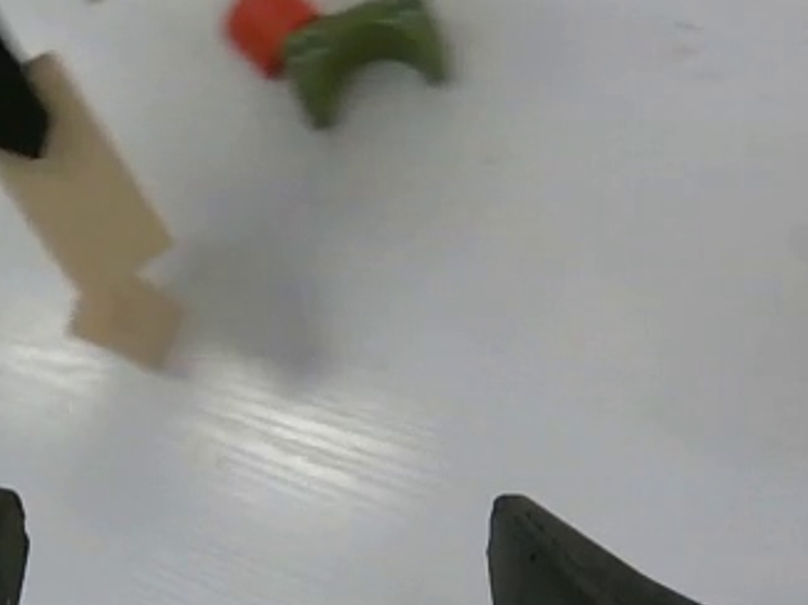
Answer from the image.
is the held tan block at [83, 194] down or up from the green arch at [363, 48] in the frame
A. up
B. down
B. down
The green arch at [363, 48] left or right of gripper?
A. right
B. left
A. right
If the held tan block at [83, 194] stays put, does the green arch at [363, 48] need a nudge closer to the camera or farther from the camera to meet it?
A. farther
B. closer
B. closer
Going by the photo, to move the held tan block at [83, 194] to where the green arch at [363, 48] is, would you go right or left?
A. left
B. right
B. right
